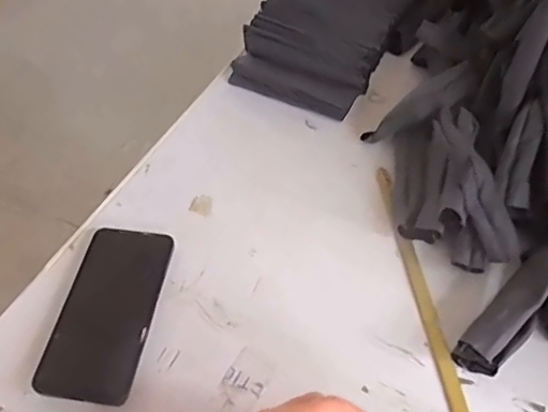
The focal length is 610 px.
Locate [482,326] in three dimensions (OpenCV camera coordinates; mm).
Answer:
(171, 99, 501)

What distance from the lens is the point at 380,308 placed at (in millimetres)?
554

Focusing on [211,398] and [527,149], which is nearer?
[211,398]

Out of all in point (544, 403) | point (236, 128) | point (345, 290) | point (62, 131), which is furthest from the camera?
point (62, 131)

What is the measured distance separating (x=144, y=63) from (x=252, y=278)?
1583 mm

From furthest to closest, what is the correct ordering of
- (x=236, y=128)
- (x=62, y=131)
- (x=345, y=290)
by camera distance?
(x=62, y=131), (x=236, y=128), (x=345, y=290)

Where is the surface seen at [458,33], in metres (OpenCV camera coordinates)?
(0.225, -0.210, 0.735)

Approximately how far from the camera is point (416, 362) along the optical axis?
1.709 ft

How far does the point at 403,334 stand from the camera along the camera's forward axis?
0.537 metres

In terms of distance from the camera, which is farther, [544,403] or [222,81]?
[222,81]

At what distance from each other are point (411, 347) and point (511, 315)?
0.287 ft

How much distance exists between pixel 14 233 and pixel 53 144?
0.562 metres

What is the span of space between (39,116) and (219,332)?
5.092 ft

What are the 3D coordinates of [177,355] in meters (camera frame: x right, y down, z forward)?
(-0.083, 0.128, 0.527)

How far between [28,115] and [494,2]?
1.574 m

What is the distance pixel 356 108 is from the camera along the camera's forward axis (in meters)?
0.707

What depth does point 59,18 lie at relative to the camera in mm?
2135

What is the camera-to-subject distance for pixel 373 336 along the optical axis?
21.17 inches

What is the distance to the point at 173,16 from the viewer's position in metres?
2.103

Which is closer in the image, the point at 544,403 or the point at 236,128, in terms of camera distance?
the point at 544,403

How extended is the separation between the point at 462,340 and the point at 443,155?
19.3 cm

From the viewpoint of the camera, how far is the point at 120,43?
6.795 ft

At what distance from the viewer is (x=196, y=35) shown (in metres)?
2.039
